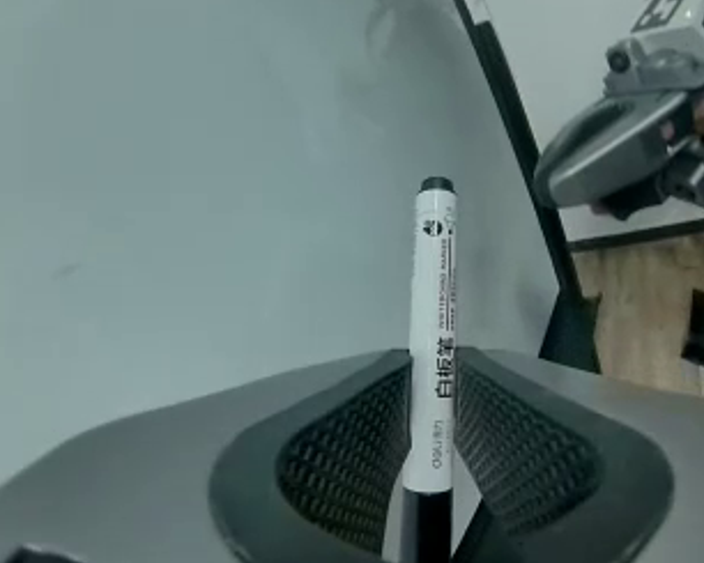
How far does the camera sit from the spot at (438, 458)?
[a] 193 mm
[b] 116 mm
b
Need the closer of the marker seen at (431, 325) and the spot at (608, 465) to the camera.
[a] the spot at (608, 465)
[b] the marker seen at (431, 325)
a
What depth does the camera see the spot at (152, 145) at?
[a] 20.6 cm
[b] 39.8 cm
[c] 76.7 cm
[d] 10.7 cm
d
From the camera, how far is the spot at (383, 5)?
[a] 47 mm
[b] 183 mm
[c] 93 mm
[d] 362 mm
b
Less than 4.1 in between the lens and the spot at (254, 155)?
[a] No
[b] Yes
a
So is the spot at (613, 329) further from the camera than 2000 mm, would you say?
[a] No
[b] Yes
a
